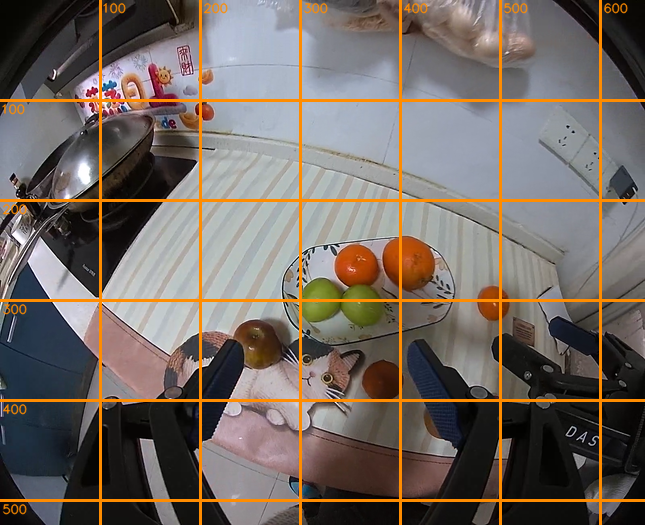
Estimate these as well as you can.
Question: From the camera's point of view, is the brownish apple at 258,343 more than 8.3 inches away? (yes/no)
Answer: yes

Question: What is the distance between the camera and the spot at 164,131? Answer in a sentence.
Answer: In camera coordinates, the spot at 164,131 has a depth of 20.9 inches.

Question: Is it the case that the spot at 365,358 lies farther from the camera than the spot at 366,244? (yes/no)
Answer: no

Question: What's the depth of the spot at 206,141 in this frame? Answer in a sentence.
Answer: The distance between the lens and the spot at 206,141 is 20.9 inches.

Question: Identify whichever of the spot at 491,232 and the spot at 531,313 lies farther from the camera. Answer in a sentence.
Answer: Comparing the spot at 531,313 and the spot at 491,232, the more distant object is the spot at 491,232.

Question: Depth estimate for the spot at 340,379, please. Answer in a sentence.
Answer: The camera sees the spot at 340,379 at a depth of 12.7 inches.

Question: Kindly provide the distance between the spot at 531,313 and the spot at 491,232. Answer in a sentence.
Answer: As the crow flies, the spot at 531,313 to the spot at 491,232 is 8.2 inches.

